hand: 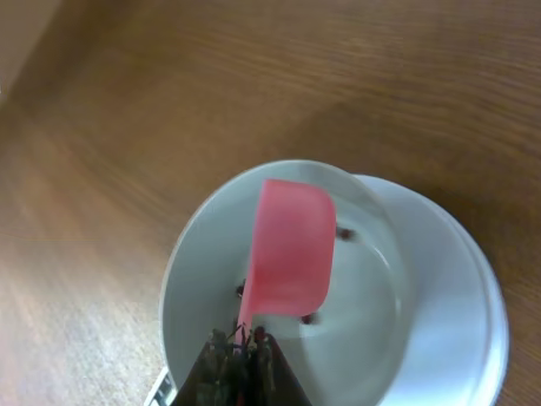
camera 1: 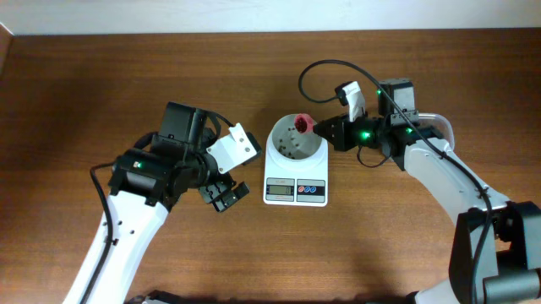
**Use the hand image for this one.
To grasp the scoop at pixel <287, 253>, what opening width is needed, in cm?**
2.4 cm

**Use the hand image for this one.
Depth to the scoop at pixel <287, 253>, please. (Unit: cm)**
10.9 cm

